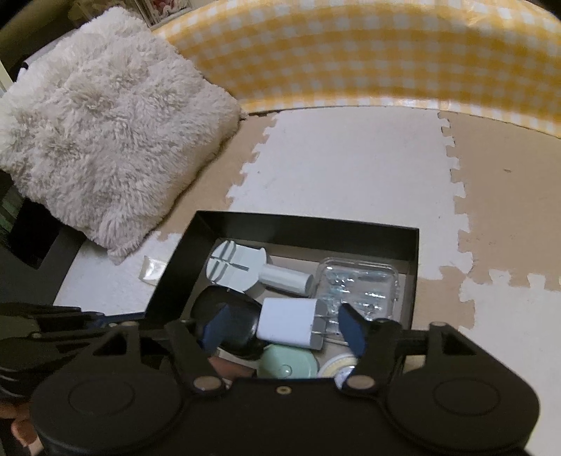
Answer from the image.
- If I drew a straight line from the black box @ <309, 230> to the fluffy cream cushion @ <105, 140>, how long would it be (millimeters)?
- About 289mm.
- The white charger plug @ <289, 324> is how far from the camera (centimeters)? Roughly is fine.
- About 18cm.
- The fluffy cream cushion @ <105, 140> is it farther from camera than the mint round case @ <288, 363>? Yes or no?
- Yes.
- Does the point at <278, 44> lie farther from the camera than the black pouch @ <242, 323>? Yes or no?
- Yes.
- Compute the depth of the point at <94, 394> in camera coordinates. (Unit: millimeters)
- About 41mm.
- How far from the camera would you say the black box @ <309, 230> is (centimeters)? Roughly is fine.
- About 21cm.
